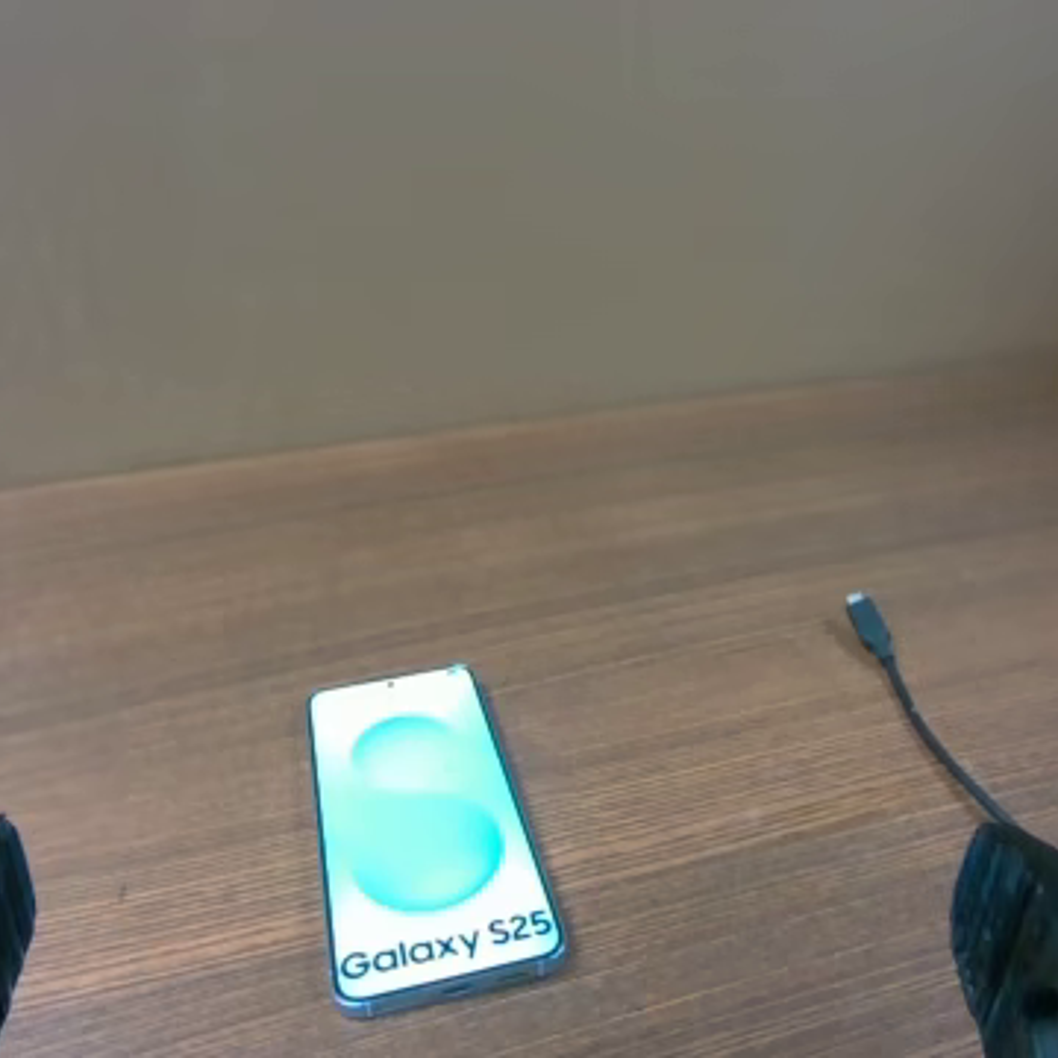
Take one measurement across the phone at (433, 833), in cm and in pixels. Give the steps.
Physical size ≈ 6.9 cm
Edge pixels: (322, 859), (522, 813)
Size in pixels = √((522 - 322)² + (859 - 813)²) = 205 px
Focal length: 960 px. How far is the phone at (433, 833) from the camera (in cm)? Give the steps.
Distance from the camera = focal length · physical size / size in pixels = 960 · 6.9 / 205 = 32.3 cm
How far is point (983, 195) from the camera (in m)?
0.670
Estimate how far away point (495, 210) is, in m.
0.583
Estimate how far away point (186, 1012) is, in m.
0.275
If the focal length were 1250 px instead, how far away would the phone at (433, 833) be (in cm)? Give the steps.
Distance from the camera = focal length · physical size / size in pixels = 1250 · 6.9 / 205 = 42.1 cm
